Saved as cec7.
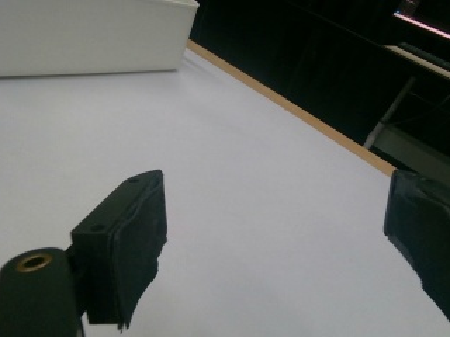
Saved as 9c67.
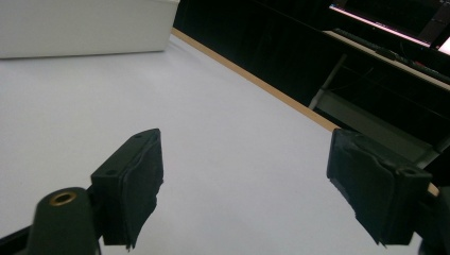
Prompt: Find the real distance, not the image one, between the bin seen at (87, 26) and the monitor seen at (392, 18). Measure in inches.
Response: Roughly 63.4 inches.

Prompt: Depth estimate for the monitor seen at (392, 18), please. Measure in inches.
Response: The monitor seen at (392, 18) sits about 51.8 inches away.

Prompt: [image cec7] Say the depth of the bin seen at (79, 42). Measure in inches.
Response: I'd estimate 12.9 inches.

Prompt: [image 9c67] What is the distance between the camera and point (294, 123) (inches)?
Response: 15.4 inches.

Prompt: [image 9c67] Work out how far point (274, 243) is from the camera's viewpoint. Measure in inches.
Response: Around 7.7 inches.

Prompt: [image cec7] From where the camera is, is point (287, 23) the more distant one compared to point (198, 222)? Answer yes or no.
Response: yes

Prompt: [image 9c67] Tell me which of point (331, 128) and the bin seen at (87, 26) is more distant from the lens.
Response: It's point (331, 128).

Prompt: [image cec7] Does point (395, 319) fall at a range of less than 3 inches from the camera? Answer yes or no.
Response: no

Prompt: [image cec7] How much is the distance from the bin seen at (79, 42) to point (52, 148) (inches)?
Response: 5.4 inches

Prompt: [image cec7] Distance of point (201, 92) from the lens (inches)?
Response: 16.8 inches, roughly.

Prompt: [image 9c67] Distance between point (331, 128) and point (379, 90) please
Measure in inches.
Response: Just about 58.3 inches.

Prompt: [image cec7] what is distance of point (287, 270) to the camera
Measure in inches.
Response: Maybe 8.8 inches.

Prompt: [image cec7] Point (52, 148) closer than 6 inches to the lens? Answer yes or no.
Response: no

